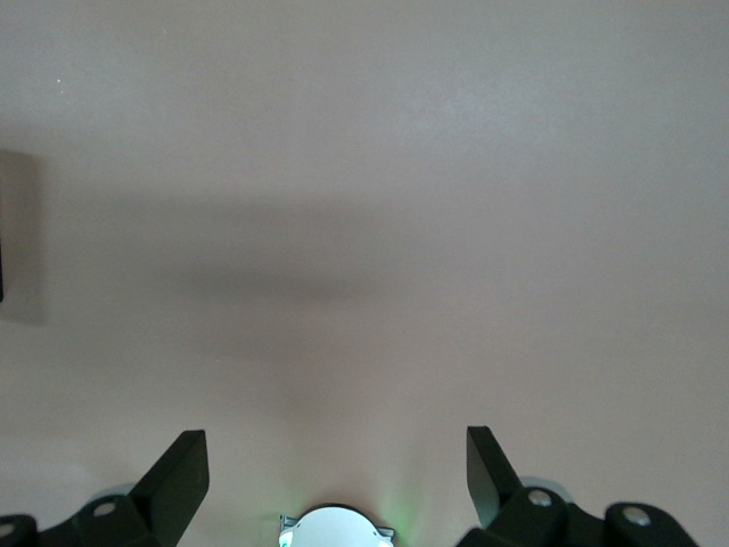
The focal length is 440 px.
please estimate depth for the point at x=493, y=70 Answer: ~52.1 cm
Looking at this photo, what's the depth of the point at x=526, y=332? Answer: ~60.9 cm
Need depth of the point at x=703, y=193 from the camera. Answer: ~54.3 cm
From this vantage point, how far off is the point at x=0, y=246? Answer: ~62.3 cm
So how far is the point at x=526, y=332 from the point at x=327, y=239? Answer: ~30.2 cm
What depth does the camera see the point at x=327, y=239 at? Answer: ~59.1 cm
How far back from the lens is the point at x=607, y=276? Answer: ~58.0 cm
How far from the camera would you say the point at x=558, y=426 is? Answer: ~64.5 cm
